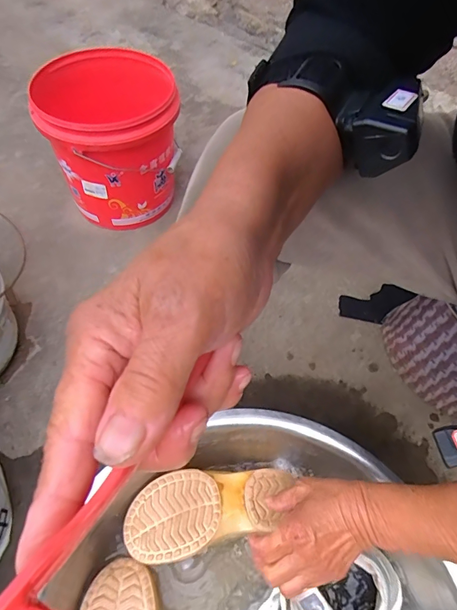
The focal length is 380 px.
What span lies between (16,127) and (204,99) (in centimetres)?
55.8

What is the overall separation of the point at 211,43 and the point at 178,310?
59.67 inches

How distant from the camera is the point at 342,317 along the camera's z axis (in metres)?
0.753

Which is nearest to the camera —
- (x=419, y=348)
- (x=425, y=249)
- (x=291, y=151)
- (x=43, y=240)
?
(x=291, y=151)

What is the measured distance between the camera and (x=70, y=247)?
80.5 cm

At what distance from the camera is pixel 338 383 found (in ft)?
2.234

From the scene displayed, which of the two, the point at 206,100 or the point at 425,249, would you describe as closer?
the point at 425,249

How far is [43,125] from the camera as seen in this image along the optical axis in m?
0.615

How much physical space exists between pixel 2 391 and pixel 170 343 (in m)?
0.633

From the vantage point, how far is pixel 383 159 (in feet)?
0.696

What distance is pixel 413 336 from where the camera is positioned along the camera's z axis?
63.5 centimetres

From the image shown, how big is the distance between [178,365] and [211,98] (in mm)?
1257

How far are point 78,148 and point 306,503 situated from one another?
612mm

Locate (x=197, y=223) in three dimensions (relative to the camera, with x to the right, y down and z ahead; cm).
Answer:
(-1.2, -3.1, 14.4)

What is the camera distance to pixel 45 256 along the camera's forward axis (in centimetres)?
78.4

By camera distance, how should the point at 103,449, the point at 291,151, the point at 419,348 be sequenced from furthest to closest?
the point at 419,348
the point at 291,151
the point at 103,449

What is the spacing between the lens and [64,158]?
2.229ft

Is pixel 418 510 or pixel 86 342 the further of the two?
pixel 418 510

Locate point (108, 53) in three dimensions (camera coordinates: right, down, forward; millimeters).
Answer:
(-240, -503, 731)

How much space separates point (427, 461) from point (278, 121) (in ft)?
1.997

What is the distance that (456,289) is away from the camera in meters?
0.410

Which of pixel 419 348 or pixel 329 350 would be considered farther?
pixel 329 350

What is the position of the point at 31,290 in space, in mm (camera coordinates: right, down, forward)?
(-391, -30, 732)
